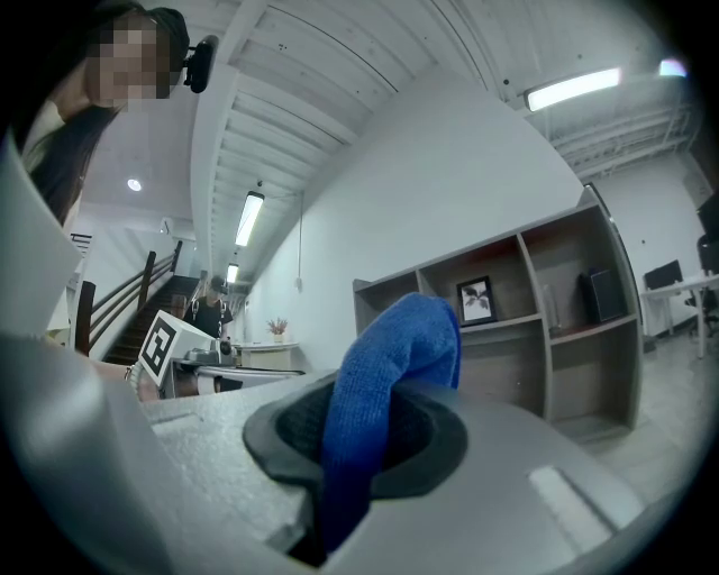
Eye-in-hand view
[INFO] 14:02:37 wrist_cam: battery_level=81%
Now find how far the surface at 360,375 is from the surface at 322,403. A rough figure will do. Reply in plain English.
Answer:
approx 3 cm
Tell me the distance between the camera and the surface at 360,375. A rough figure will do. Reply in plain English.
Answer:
Its depth is about 7 cm.
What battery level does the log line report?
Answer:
The log line reports a battery level of 81%.
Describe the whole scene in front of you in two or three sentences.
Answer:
The view is a fisheye image of a bright indoor room with white walls, a white ceiling and long ceiling lights. A blue cloth hangs over a dark part of the grey gripper in the foreground, with a grey shelving unit behind it. A staircase and people are on the left, and a desk with a monitor is on the right.
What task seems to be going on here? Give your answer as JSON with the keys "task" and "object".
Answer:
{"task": "handling a cloth with the gripper", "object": "blue cloth"}
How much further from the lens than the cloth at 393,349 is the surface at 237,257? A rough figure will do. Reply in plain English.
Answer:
Estimated 324 cm.
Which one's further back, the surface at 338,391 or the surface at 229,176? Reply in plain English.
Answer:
The surface at 229,176 is the more distant one.
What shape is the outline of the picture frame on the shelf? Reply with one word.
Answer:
Rectangular
